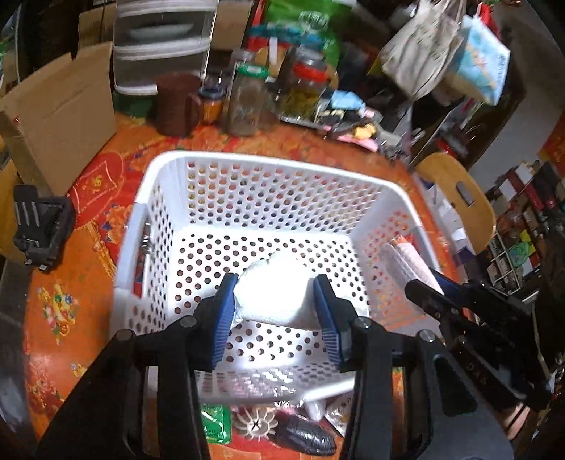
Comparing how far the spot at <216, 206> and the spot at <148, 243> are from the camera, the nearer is the spot at <148, 243>.
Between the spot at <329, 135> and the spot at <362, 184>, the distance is 30.9 centimeters.
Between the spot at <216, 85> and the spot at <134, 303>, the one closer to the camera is the spot at <134, 303>.
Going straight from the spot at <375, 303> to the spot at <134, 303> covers 29.8 centimeters.
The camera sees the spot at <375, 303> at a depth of 29.3 centimeters.
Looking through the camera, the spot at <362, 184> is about 26.6 centimeters away.
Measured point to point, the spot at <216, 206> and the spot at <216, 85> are 31.1 centimeters apart.
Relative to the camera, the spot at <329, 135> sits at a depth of 51.8 centimeters.
